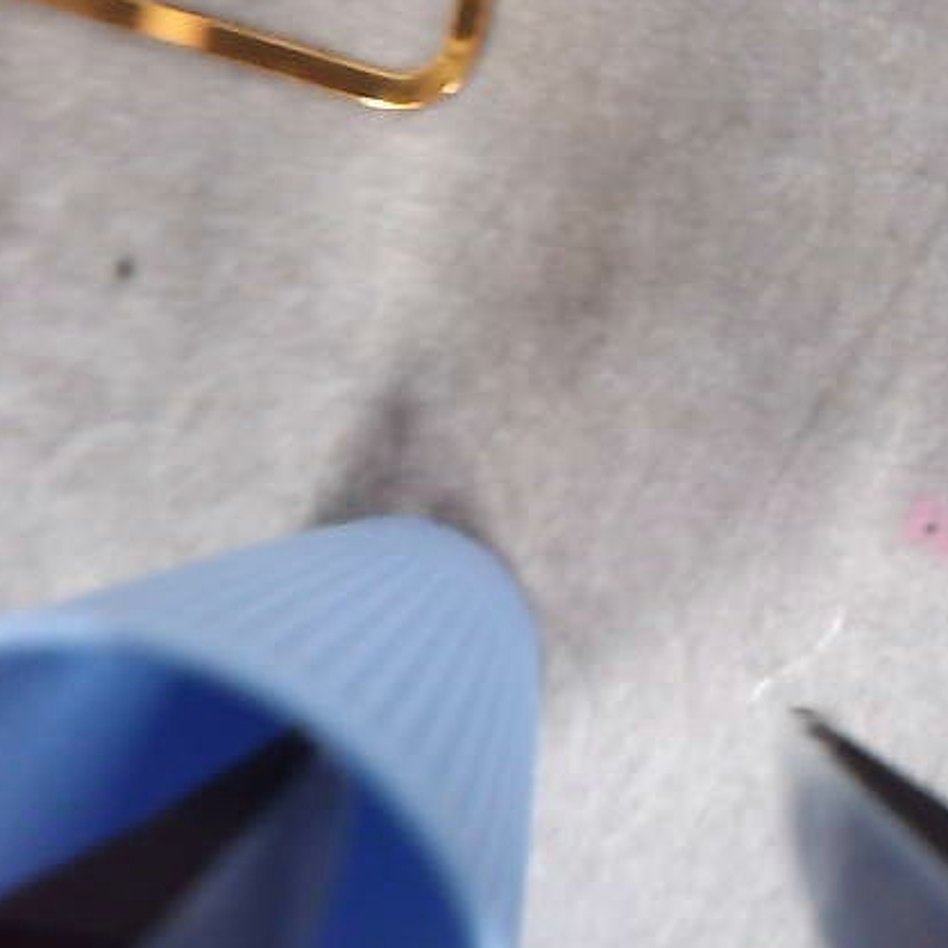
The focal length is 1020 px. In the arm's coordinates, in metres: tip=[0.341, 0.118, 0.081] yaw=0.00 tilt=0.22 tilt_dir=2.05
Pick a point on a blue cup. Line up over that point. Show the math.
Blue cup: pixel (37, 758)
Where the gripper would land: (616, 607)
Offset right in the image ≈ -0.072 m
Offset up in the image ≈ -0.006 m
Image right, in the arm's axes = (cos(yaw), sin(yaw)) = (cos(0.00), sin(0.00)) = (1.000, 0.000)
Image up, in the arm's axes = (-sin(yaw), cos(yaw)) = (0.000, 1.000)
Move = offset right × image right + offset up × image up = -0.072 × (1.000, 0.000) + (-0.006) × (0.000, 1.000) = (-0.072, -0.006) m
Target = tip + move = (0.341, 0.118) + (-0.072, -0.006) = (0.269, 0.112) m
Distance to move = √((-0.072)² + (-0.006)²) = 0.072 m
Lined up already (within 0.02 m)? 0.072 ≥ 0.02, so no
